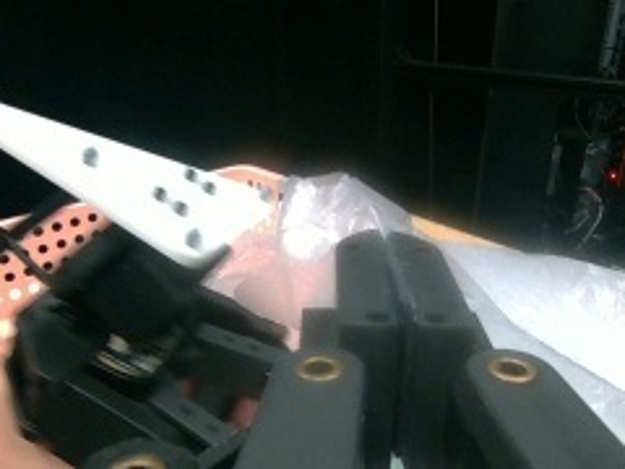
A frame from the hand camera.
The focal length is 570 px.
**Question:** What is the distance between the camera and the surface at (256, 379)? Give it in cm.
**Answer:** Around 21.4cm.

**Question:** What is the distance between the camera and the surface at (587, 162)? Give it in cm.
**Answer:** Around 187.0cm.

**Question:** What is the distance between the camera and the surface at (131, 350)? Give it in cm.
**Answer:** Around 17.9cm.

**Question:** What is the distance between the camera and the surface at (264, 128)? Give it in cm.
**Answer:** Around 141.6cm.

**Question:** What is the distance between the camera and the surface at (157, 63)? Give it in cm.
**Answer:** Around 119.7cm.

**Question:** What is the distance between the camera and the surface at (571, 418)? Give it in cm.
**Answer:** Around 6.1cm.

